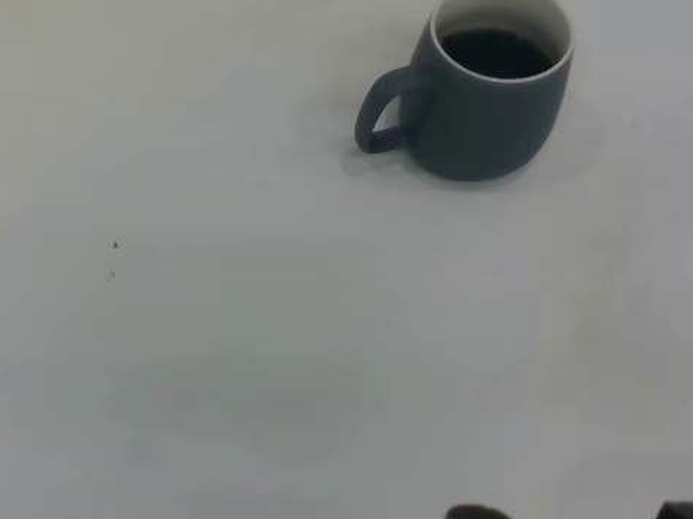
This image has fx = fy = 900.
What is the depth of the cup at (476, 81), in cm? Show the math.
Physical size ≈ 9.0 cm
Endpoints: (412, 60), (559, 109)
Size in pixels = √((559 - 412)² + (109 - 60)²) = 155 px
Depth = focal length · physical size / size in pixels = 900 · 9.0 / 155 = 52.3 cm
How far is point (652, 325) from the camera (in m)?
0.515
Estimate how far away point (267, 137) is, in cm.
58.0
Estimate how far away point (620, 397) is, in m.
0.497
